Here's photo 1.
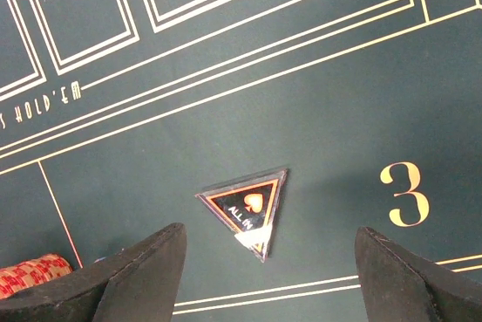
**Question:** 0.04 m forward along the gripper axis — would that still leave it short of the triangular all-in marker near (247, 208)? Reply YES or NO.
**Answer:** YES

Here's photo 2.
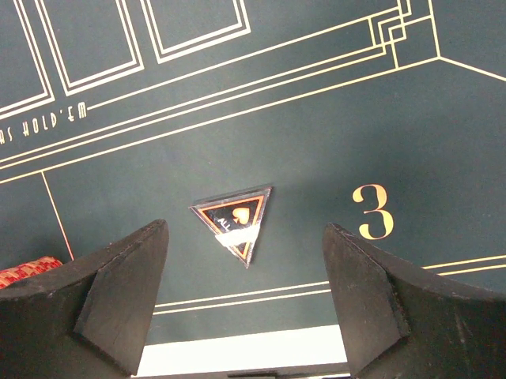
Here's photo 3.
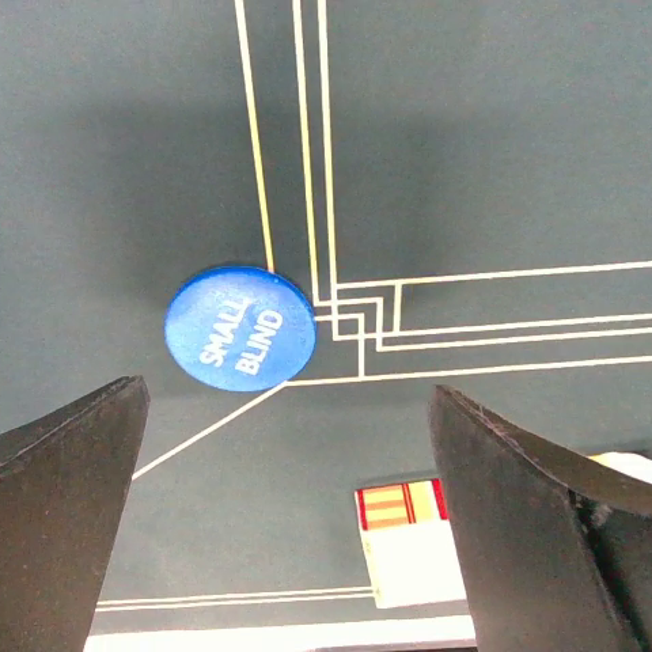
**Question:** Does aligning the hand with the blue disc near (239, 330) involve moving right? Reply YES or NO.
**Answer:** NO

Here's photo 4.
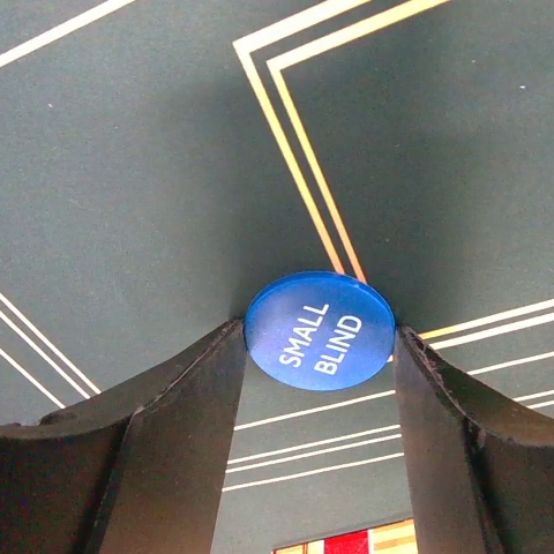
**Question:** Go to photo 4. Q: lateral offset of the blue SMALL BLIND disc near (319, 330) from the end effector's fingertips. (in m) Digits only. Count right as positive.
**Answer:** +0.001

